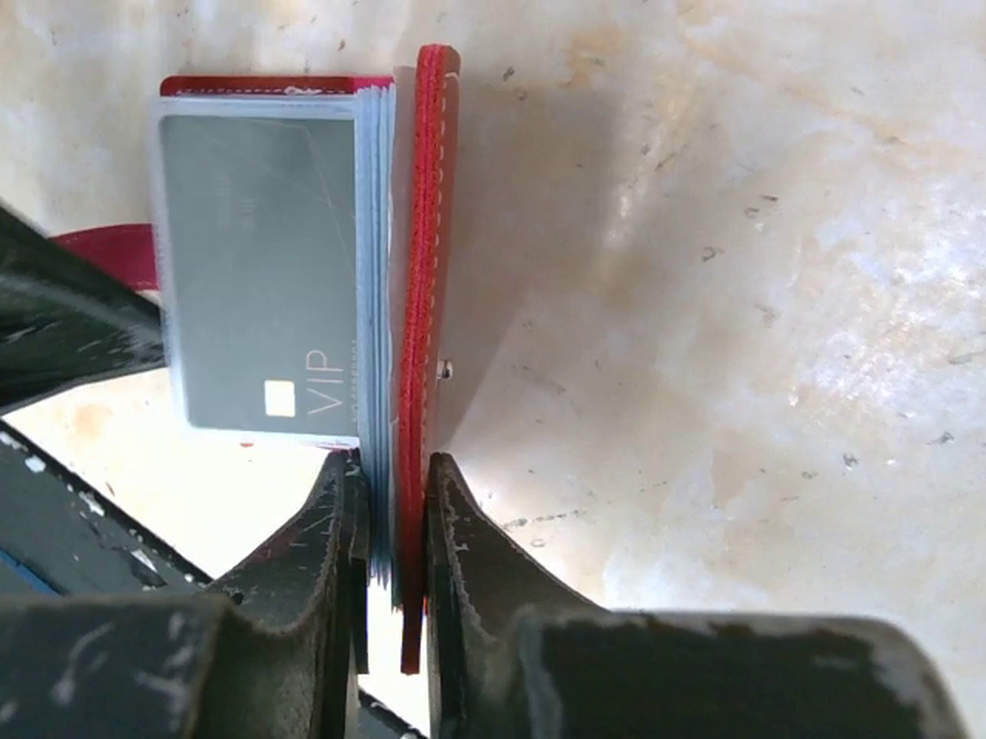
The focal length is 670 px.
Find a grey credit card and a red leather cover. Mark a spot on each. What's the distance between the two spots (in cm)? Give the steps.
Grey credit card: at (256, 219), depth ≈ 17.1 cm
Red leather cover: at (438, 57), depth ≈ 9.8 cm
Offset in the image plane ≈ 4.5 cm
Depth offset = 17.1 - 9.8 = 7.3 cm
Straight-line distance = √(offset in the image plane² + depth offset²) = √(4.5² + 7.3²) = 8.6 cm
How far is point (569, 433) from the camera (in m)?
0.172
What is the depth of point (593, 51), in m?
0.142
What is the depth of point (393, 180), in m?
0.104
